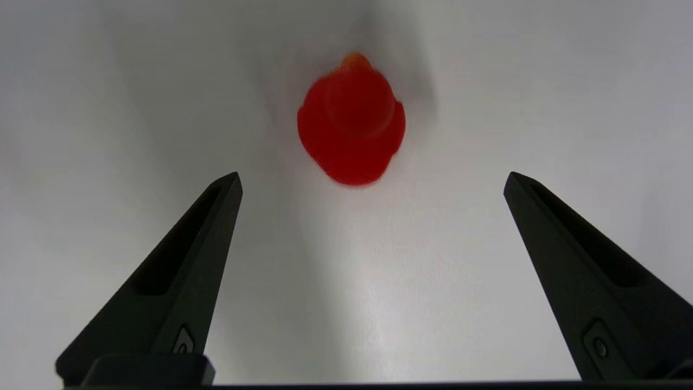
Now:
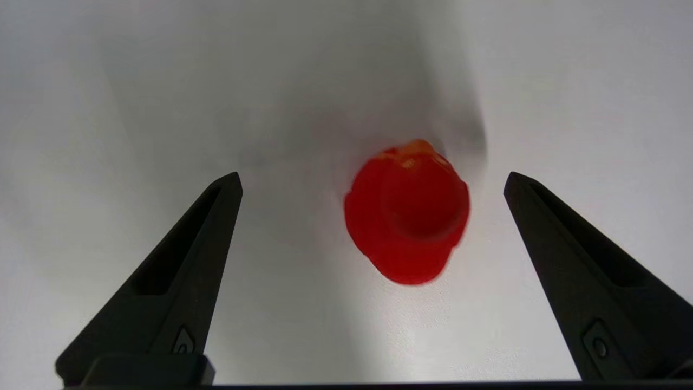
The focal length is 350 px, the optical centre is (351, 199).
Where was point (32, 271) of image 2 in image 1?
[15, 182]
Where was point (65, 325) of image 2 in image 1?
[46, 234]
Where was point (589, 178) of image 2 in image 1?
[511, 113]
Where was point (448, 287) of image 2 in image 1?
[393, 206]
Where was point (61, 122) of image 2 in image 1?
[43, 43]
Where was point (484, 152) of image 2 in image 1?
[421, 86]
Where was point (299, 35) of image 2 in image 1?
out of view
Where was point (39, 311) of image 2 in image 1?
[21, 220]
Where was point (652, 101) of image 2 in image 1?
[560, 48]
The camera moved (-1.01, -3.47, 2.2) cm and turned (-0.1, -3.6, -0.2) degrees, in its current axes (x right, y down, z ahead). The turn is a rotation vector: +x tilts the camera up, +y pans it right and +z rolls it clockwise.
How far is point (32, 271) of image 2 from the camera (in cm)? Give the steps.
Same point in image 1: (15, 182)
Lens distortion: small
Without the rotation = (15, 182) rotated by (0.1, 3.6, 0.2) degrees = (55, 181)
Shift in y = 181 - 271 = -90 px
Pixels from centre = 181 - 199 = -18 px
Depth = (focal length · move down - pixels from centre · move ahead) / shift = (350 · (-3.47) - (-18) · 2.2) / (-90) = (-1214.5 - (-39.6)) / (-90) = -1174.9 / (-90) = 13.1 cm
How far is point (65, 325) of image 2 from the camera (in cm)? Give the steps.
Same point in image 1: (46, 234)
Lens distortion: small
Without the rotation = (46, 234) rotated by (0.1, 3.6, 0.2) degrees = (83, 231)
Shift in y = 231 - 325 = -94 px
Pixels from centre = 231 - 199 = 32 px
Depth = (focal length · move down - pixels from centre · move ahead) / shift = (350 · (-3.47) - 32 · 2.2) / (-94) = (-1214.5 - 70.4) / (-94) = -1284.9 / (-94) = 13.7 cm
